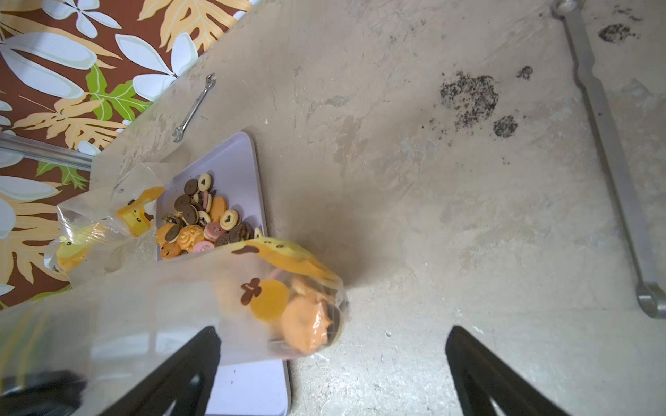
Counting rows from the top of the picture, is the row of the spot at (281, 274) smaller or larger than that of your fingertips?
Smaller
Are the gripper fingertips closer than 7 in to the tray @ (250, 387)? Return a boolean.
False
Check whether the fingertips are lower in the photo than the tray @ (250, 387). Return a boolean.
False
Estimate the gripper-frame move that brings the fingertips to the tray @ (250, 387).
Left by 4.3 in, down by 9.8 in, forward by 4.5 in
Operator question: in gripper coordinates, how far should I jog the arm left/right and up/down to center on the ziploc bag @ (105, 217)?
Left by 13.6 in, down by 3.3 in
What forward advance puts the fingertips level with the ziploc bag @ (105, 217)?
9.7 in
